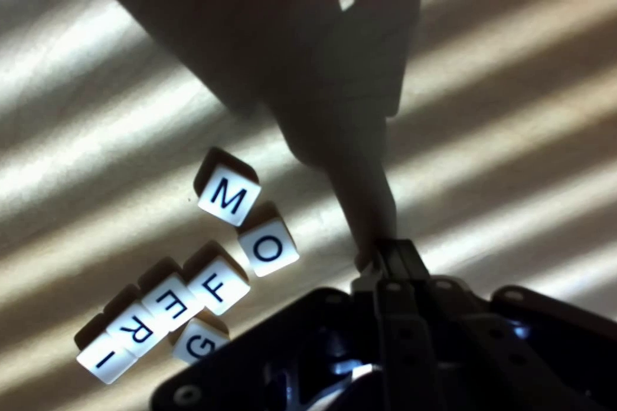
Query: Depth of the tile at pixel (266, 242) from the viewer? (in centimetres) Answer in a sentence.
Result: Along the camera's viewing axis, the tile at pixel (266, 242) is 16.9 cm out.
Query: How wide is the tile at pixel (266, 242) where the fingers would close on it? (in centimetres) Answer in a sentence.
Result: Width-wise, the tile at pixel (266, 242) comes in at 1.9 cm.
